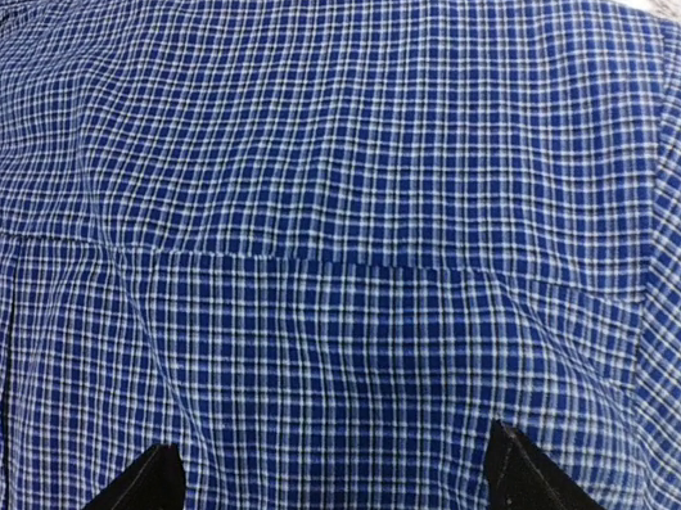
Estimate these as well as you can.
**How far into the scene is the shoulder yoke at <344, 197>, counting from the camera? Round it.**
around 14cm

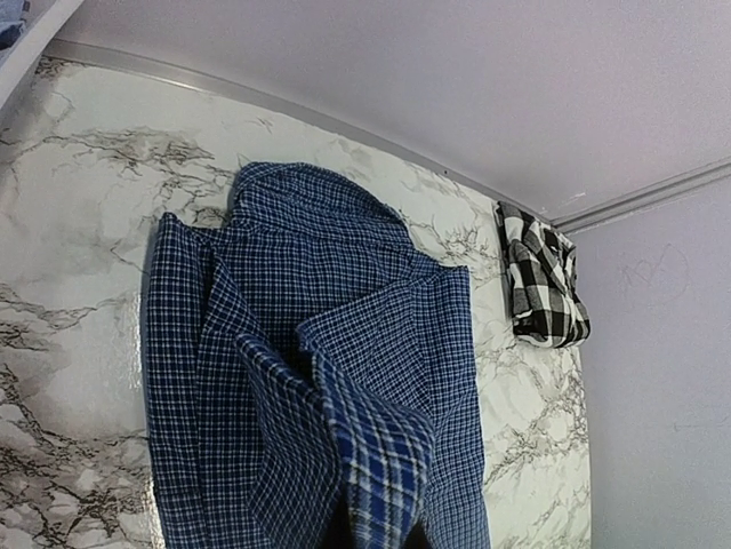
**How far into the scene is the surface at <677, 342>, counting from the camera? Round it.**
around 56cm

